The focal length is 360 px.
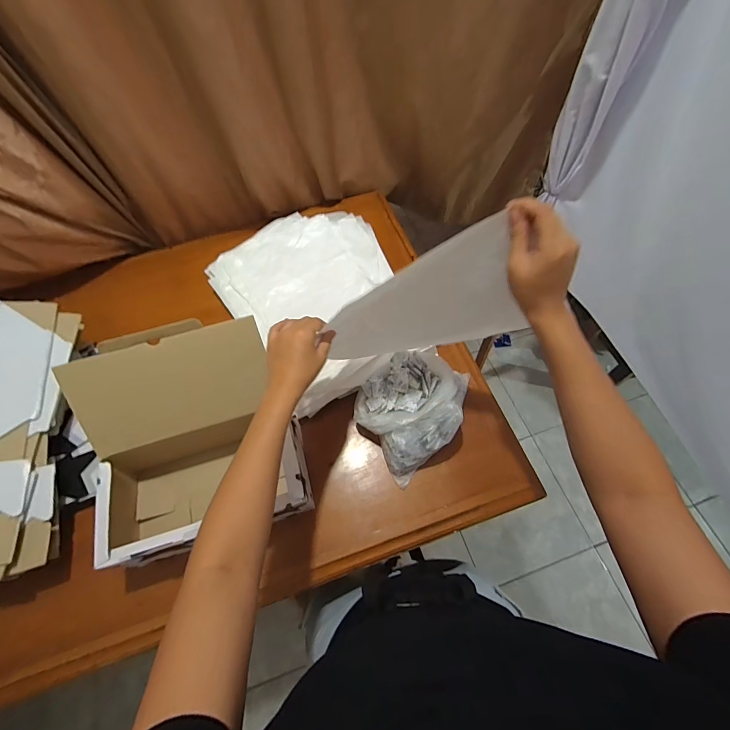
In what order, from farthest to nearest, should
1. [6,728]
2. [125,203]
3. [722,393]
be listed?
1. [6,728]
2. [125,203]
3. [722,393]

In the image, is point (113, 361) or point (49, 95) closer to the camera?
point (113, 361)

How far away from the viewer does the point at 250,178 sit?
75.6cm

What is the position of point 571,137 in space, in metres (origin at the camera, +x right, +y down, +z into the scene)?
(0.370, -0.407, 0.651)

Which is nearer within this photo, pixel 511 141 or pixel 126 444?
pixel 126 444

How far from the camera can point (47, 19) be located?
482mm

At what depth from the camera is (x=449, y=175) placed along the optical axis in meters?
0.835

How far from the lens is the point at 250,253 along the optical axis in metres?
0.767

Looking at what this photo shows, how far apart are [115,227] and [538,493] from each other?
3.169 feet

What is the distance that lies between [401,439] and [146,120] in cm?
69.2

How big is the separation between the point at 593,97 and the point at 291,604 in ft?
4.572

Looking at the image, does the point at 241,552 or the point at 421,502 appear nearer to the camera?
the point at 241,552

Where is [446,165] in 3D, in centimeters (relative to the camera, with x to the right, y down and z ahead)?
(18.3, -44.8, 81.4)

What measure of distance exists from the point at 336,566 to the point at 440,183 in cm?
82.5

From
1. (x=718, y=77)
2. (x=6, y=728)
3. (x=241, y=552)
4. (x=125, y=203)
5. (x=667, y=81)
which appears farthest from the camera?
(x=6, y=728)

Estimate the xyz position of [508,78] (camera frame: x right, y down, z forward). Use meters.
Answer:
(0.252, -0.505, 0.640)

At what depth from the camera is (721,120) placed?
1.622 ft

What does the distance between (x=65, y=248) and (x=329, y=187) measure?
1.844 ft

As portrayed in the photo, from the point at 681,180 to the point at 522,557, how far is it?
1.106 m

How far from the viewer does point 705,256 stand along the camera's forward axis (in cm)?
57.5

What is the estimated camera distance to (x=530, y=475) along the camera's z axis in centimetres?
59.3

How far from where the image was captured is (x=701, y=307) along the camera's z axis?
1.956 feet

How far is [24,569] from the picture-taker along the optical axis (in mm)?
489
